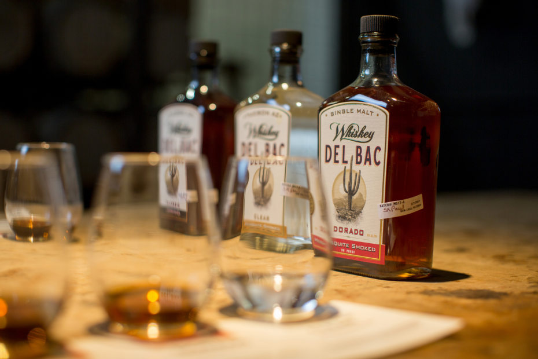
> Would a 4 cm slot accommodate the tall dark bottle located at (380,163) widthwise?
No
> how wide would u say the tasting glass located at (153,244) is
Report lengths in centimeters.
I'd estimate 8.4 cm.
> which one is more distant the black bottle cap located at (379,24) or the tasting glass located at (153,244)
That's the black bottle cap.
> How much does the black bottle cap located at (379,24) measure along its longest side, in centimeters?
I'd say 3.2 cm.
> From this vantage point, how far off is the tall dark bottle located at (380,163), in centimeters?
76.5 cm from the camera.
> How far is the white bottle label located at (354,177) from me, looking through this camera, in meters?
0.778 m, roughly.
